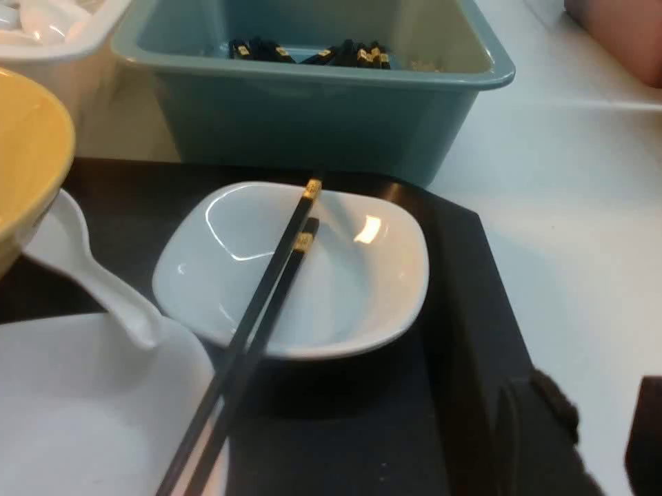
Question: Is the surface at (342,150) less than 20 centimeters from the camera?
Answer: No.

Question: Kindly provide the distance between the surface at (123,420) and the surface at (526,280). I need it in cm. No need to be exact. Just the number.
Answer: 22

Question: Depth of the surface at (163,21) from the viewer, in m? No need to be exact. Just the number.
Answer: 0.40

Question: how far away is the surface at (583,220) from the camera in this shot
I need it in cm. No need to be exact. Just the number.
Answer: 39

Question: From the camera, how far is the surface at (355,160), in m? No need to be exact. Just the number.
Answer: 0.41

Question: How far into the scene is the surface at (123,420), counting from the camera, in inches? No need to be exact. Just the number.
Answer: 10

